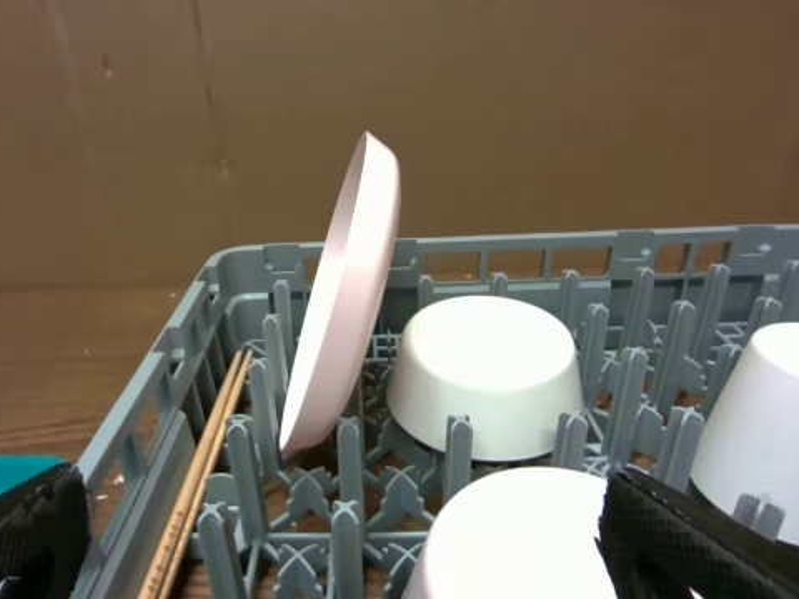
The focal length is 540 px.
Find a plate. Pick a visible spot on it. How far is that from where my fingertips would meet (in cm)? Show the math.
Where the fingertips would meet: at (341, 495), depth ≈ 9.5 cm
Plate: at (347, 285), depth ≈ 22.6 cm
Forward = object depth − fingertip depth = 22.6 − 9.5 = 13.1 cm
Right of the fingertips ≈ 0.2 cm
Down from the fingertips ≈ -4.0 cm
Total distance = √(forward² + right² + down²) = √(13.1² + 0.2² + (-4.0)²) = 13.7 cm
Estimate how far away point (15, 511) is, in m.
0.075
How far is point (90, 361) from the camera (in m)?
0.494
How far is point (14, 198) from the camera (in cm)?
60.4
